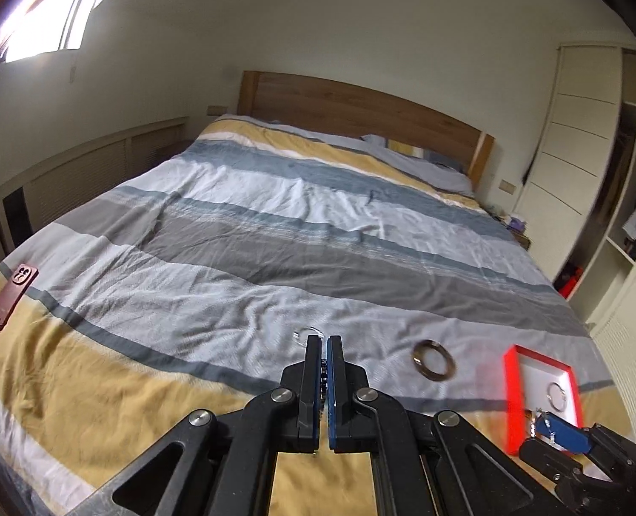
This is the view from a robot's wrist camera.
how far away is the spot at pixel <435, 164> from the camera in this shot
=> 1528 millimeters
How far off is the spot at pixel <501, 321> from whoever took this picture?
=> 471 millimeters
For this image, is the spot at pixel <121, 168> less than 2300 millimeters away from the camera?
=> yes
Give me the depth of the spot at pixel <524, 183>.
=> 1671 millimeters
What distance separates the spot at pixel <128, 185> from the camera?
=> 641 millimeters
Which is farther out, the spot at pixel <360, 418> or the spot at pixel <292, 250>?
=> the spot at pixel <292, 250>
